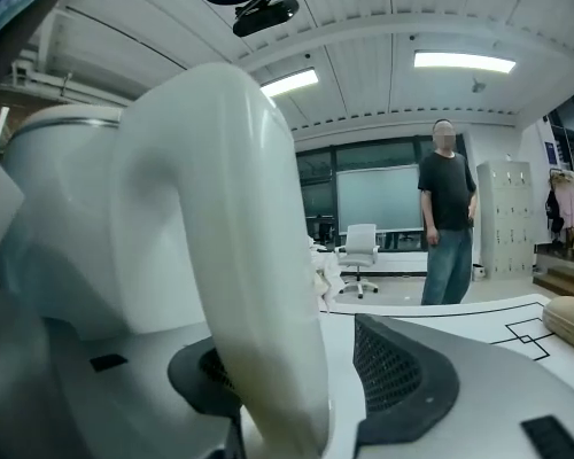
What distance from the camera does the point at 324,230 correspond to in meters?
3.39

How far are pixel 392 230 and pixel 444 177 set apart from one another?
2097 millimetres

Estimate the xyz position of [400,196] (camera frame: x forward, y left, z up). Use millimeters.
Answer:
(2719, -2039, 605)

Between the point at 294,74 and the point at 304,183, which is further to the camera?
the point at 304,183

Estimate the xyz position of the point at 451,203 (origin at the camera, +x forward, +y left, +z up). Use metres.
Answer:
(0.905, -1.160, 0.188)

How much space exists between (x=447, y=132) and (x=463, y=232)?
2.545 ft

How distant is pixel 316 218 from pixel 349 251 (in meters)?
1.27

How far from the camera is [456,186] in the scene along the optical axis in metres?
0.89

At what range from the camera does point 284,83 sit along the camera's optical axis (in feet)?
5.00

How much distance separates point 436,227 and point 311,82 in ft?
6.07

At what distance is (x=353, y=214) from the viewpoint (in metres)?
3.12

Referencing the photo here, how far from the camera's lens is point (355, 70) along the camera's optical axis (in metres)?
1.57

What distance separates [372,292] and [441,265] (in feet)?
3.91

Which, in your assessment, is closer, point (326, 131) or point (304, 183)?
point (326, 131)

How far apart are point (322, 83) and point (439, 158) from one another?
6.029 feet

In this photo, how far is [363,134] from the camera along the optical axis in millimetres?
2771

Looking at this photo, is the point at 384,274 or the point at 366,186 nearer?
the point at 384,274

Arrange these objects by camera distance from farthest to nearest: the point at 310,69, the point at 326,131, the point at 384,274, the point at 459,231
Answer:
the point at 326,131 > the point at 384,274 > the point at 310,69 > the point at 459,231

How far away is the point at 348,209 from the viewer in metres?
3.15

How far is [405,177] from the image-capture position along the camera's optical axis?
2655mm

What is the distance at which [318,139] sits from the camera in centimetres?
307.8

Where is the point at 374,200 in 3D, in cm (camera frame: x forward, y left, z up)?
(292.9, -161.7, 55.0)

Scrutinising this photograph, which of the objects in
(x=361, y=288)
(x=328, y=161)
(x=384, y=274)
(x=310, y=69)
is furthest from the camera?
(x=328, y=161)
